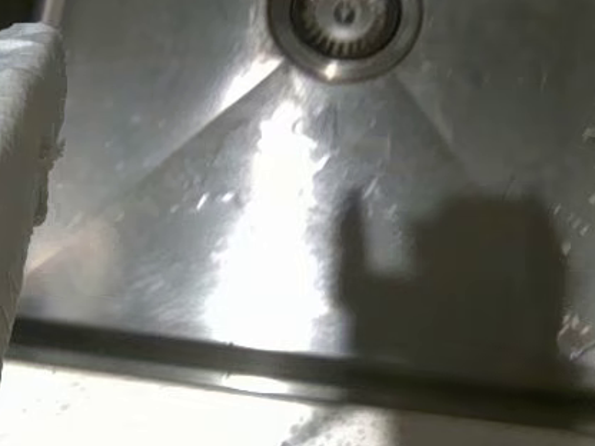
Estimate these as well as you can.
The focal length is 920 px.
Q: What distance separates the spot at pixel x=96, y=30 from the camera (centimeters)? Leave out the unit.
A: 71.6
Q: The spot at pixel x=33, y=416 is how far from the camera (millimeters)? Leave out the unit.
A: 442
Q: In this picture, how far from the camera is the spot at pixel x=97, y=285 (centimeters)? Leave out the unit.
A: 67.5
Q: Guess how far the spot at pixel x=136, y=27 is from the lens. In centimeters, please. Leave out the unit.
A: 71.7
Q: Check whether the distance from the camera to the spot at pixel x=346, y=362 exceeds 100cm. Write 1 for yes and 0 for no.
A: 0
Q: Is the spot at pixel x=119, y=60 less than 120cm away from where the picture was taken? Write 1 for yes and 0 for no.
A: 1
